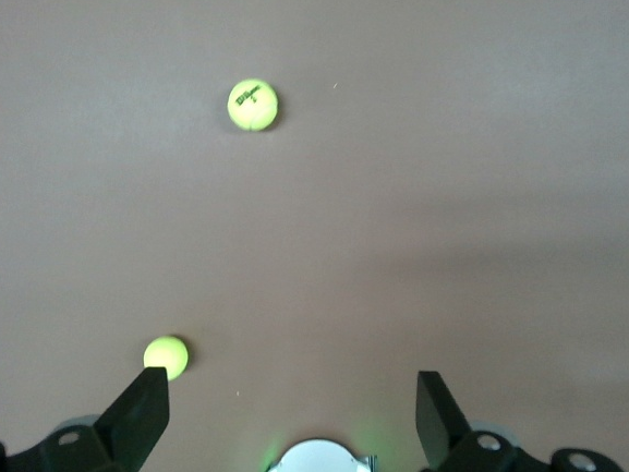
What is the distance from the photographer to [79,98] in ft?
2.066

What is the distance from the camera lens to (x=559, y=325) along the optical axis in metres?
0.701

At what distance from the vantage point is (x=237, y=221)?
2.188ft

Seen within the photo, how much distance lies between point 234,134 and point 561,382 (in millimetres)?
689

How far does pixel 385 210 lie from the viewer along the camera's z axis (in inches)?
26.06

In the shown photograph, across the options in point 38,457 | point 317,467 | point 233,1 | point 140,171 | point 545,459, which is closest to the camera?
point 38,457

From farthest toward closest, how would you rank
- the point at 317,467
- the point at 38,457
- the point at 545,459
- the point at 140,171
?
1. the point at 545,459
2. the point at 317,467
3. the point at 140,171
4. the point at 38,457

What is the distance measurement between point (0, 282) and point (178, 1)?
529 mm

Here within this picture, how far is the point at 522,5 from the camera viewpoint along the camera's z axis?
0.599m

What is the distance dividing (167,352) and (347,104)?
47.6 centimetres

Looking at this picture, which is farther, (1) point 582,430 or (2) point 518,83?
(1) point 582,430

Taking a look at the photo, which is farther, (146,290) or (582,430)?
(582,430)

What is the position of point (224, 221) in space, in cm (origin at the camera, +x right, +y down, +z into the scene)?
(-14.2, -2.2, 66.7)

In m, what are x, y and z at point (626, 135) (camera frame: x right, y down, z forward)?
(0.479, -0.154, 0.637)

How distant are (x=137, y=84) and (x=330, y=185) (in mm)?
324

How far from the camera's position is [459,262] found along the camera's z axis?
0.678m

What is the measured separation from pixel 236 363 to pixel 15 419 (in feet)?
1.333

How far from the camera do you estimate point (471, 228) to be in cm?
66.7

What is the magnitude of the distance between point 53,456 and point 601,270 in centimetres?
78.6

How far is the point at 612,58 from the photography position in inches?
24.17

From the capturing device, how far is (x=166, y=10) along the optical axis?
0.604 metres

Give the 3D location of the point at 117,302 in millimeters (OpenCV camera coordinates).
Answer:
(-325, 110, 697)

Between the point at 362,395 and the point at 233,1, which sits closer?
the point at 233,1
